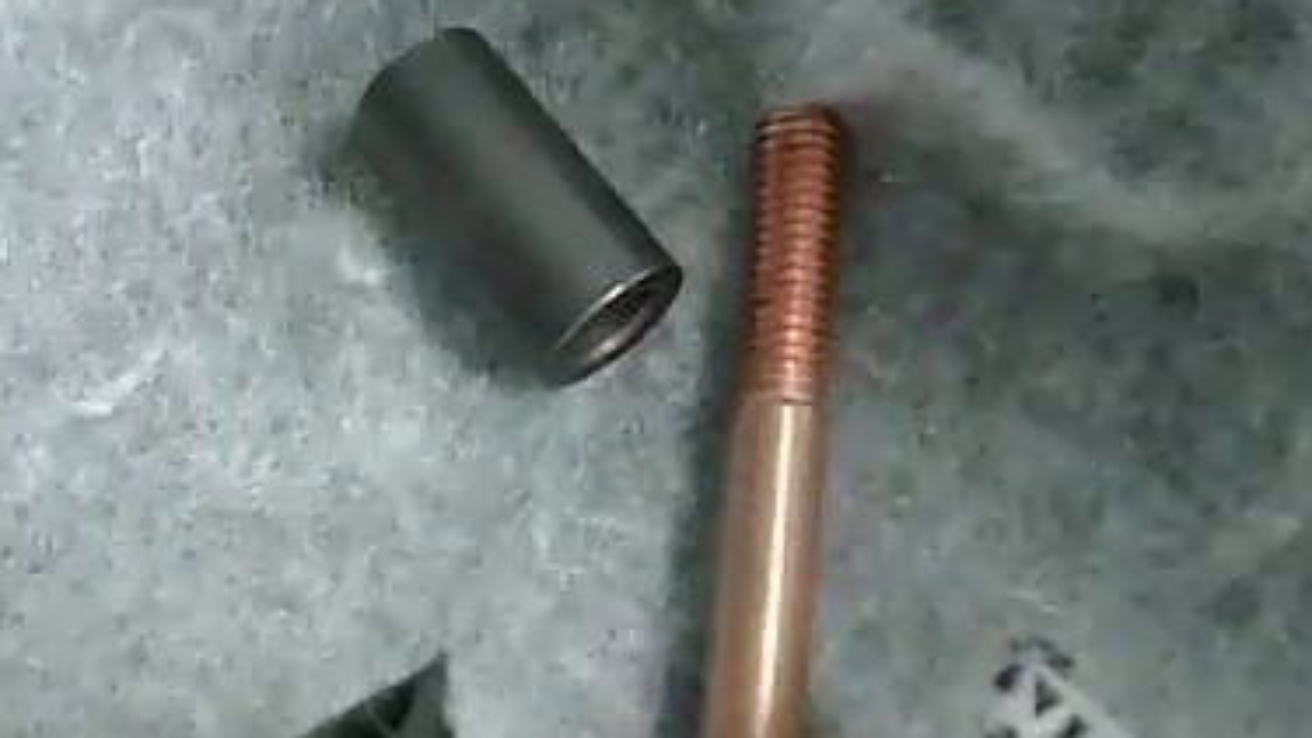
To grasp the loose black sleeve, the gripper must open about 1.7 centimetres.
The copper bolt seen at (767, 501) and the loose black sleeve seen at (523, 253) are 3.3 centimetres apart.
